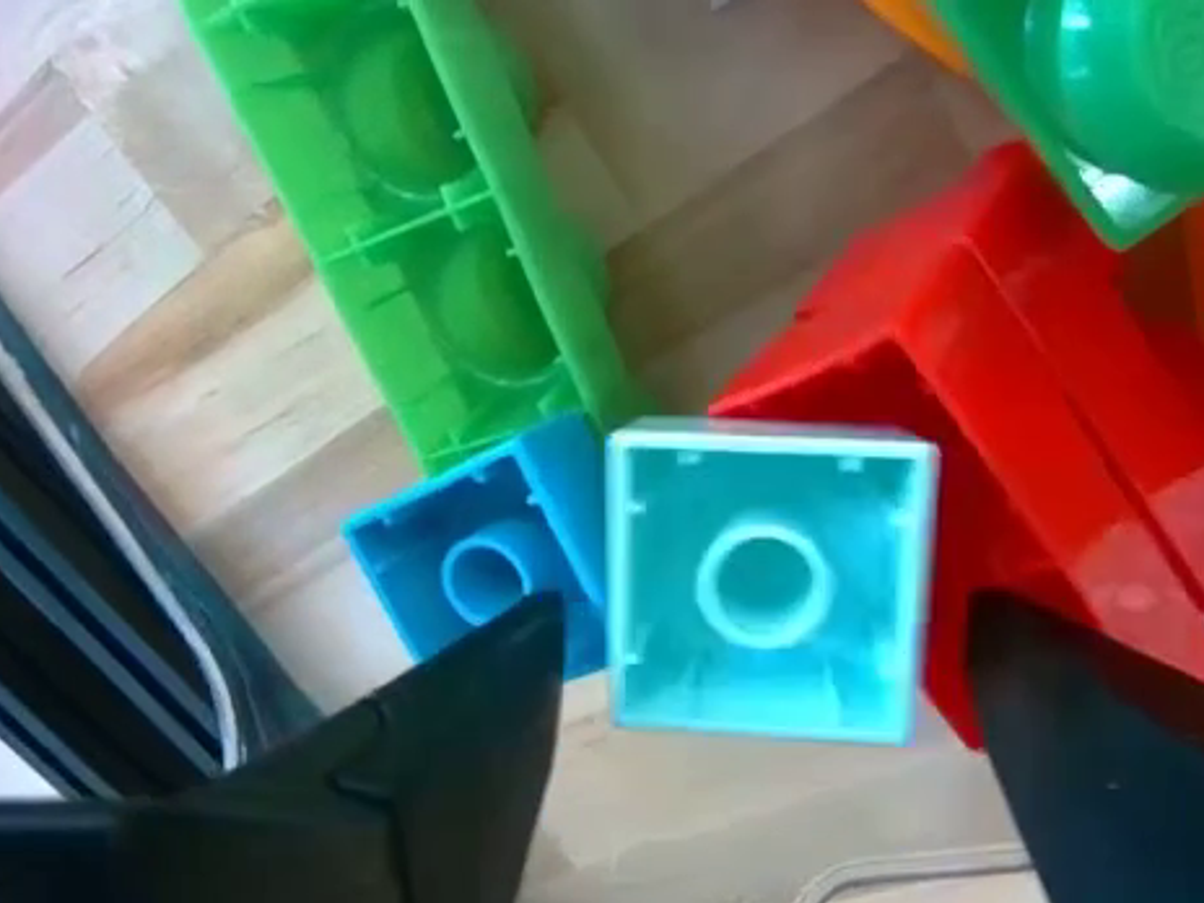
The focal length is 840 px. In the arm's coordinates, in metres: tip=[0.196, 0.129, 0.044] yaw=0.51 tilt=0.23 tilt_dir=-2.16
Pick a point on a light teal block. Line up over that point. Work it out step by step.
Light teal block: at (764, 585)
Spot straight below the gripper: (772, 621)
Error right in the picture ≈ 0.001 m
Error up in the picture ≈ 0.016 m
Picture right, in the arm's axes = (cos(yaw), sin(yaw)) = (cos(0.51), sin(0.51)) = (0.873, 0.488)
Picture up, in the arm's axes = (-sin(yaw), cos(yaw)) = (-0.488, 0.873)
Move = error right * picture right + error up * picture up = 0.001 * (0.873, 0.488) + 0.016 * (-0.488, 0.873) = (-0.007, 0.014) m
Goal = tip + move = (0.196, 0.129) + (-0.007, 0.014) = (0.189, 0.143) m
Length of the move = sqrt((-0.007)^2 + 0.014^2) = 0.016 m
Already lined up (within 0.02 m)? 0.016 < 0.02, so yes
